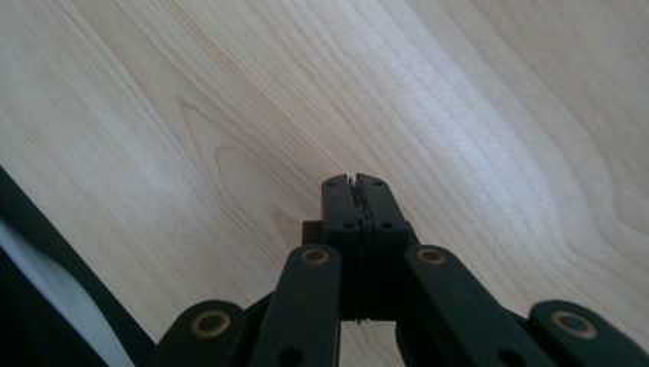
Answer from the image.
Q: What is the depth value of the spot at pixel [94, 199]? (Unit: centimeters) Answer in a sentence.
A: I'd estimate 17.5 cm.
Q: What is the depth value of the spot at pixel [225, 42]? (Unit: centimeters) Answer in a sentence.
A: I'd estimate 15.9 cm.
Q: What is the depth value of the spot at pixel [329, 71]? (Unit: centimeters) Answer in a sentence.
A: I'd estimate 15.6 cm.
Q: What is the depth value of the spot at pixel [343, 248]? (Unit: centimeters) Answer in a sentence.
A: I'd estimate 8.1 cm.
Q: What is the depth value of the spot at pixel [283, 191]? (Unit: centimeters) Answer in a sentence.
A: I'd estimate 16.4 cm.
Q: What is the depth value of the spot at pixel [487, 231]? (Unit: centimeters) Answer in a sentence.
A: I'd estimate 15.7 cm.
